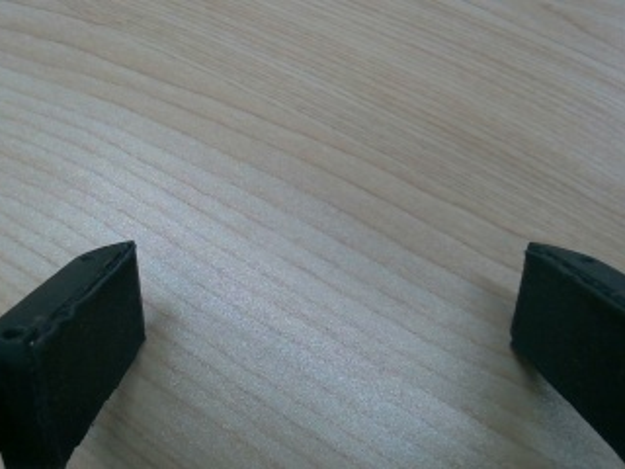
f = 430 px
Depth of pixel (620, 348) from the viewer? Close to 0.064 meters.
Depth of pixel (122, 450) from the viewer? Close to 0.087 meters.
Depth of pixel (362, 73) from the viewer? Close to 0.140 meters.
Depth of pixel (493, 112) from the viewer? Close to 0.134 meters.
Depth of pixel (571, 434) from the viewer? Close to 0.092 meters.
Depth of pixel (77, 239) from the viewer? Close to 0.108 meters.
